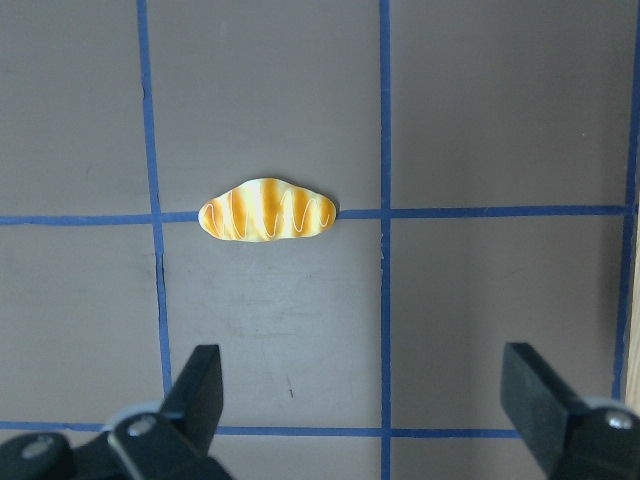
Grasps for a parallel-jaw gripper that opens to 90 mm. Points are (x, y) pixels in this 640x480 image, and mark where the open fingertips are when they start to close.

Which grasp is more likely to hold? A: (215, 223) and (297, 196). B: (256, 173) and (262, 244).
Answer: B

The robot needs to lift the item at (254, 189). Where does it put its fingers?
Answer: [[268, 168], [270, 248]]

